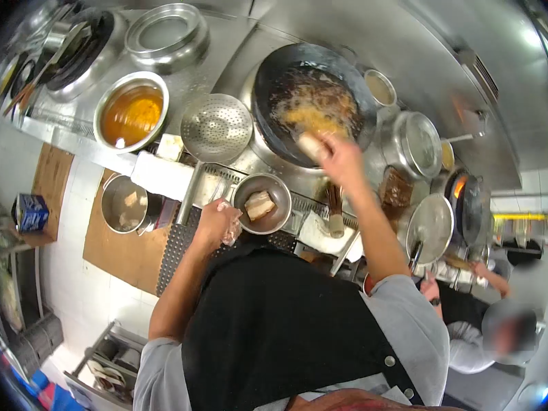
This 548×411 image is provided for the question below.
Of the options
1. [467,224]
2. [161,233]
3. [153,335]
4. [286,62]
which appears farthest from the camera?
[161,233]

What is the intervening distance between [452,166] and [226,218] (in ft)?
4.345

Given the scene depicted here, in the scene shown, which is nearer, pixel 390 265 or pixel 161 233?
pixel 390 265

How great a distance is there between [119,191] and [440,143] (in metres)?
1.711

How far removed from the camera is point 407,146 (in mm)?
780

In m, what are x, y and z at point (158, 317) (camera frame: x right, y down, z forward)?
(-0.249, 0.237, 0.355)

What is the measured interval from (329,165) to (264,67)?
0.415 metres

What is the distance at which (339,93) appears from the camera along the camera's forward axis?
67.6cm

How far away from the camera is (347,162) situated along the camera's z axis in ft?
1.349

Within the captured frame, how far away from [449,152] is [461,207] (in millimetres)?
345

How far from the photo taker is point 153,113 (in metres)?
0.653

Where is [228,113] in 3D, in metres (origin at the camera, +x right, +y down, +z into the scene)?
(-0.160, -0.322, 0.683)

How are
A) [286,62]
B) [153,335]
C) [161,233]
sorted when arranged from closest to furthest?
[153,335] < [286,62] < [161,233]

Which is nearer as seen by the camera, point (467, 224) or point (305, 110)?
point (305, 110)

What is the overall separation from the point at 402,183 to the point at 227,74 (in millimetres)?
1000

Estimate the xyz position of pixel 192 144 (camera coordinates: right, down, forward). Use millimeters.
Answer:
(-274, -204, 653)

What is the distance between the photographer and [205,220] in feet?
1.485

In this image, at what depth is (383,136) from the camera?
36.29 inches

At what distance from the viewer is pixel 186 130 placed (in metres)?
0.636

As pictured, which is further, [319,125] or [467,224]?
[467,224]

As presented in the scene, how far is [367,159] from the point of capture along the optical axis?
37.00 inches

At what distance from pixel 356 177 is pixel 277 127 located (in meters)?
0.304

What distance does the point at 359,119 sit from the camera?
2.248 ft
